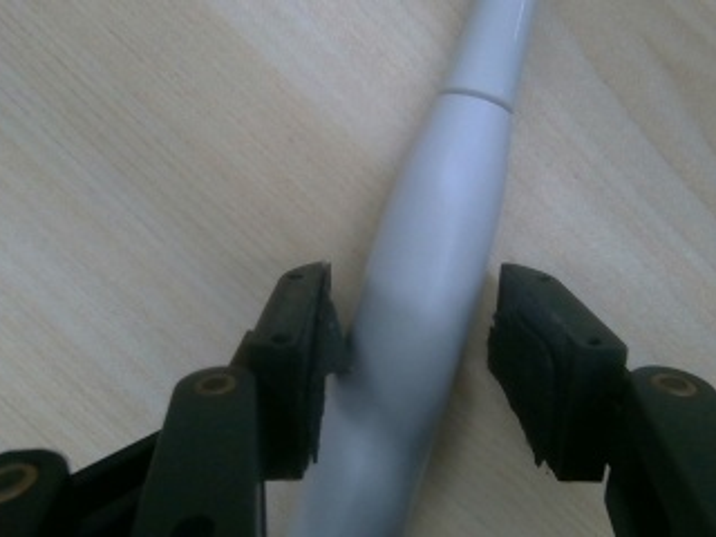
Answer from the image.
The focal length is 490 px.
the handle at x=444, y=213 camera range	10cm
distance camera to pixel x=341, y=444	9cm
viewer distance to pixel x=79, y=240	12cm
